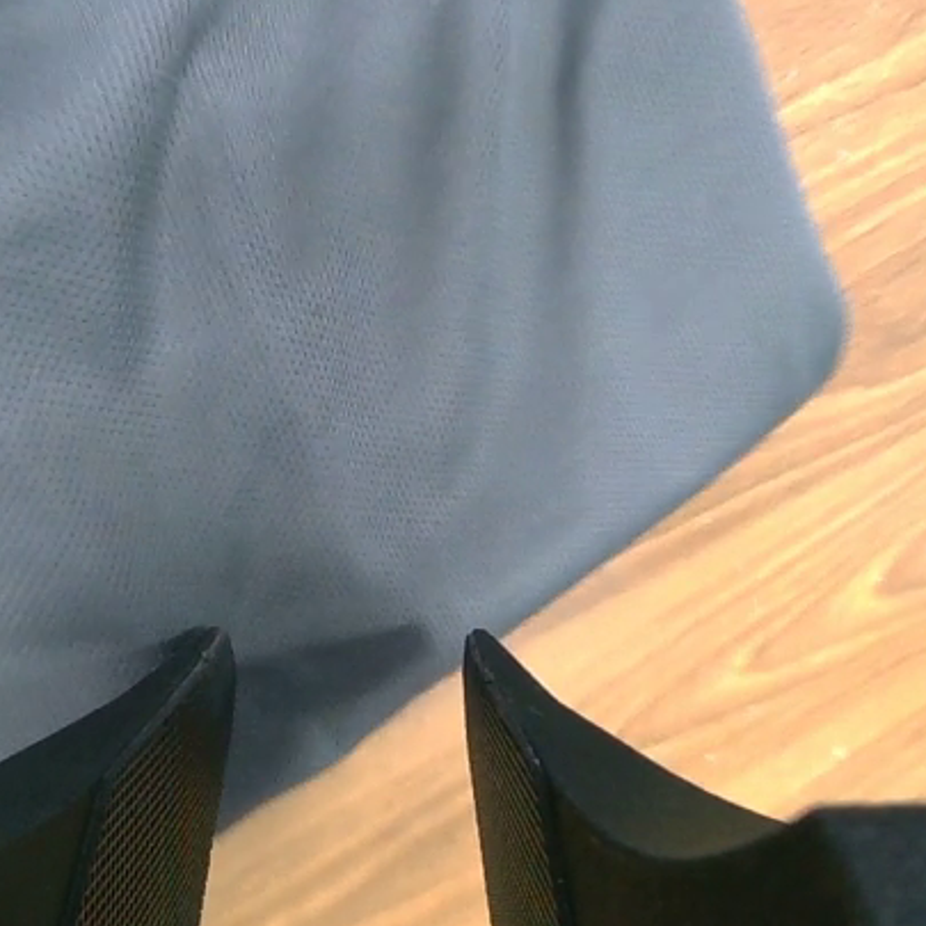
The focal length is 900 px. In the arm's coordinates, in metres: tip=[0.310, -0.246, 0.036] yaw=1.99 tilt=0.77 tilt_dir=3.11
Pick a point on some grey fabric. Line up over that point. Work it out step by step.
Grey fabric: pixel (92, 318)
Where the gripper would land: (321, 632)
Gap right in the picture ≈ -0.036 m
Gap up in the picture ≈ 0.053 m
Picture right, in the arm's axes = (cos(yaw), sin(yaw)) = (cos(1.99), sin(1.99)) = (-0.407, 0.913)
Picture up, in the arm's axes = (-sin(yaw), cos(yaw)) = (-0.913, -0.407)
Move = gap right * picture right + gap up * picture up = -0.036 * (-0.407, 0.913) + 0.053 * (-0.913, -0.407) = (-0.034, -0.054) m
New position = tip + move = (0.310, -0.246) + (-0.034, -0.054) = (0.276, -0.300) m
Length of the move = sqrt((-0.034)^2 + (-0.054)^2) = 0.064 m
Already lined up (within 0.02 m)? 0.064 >= 0.02, so no
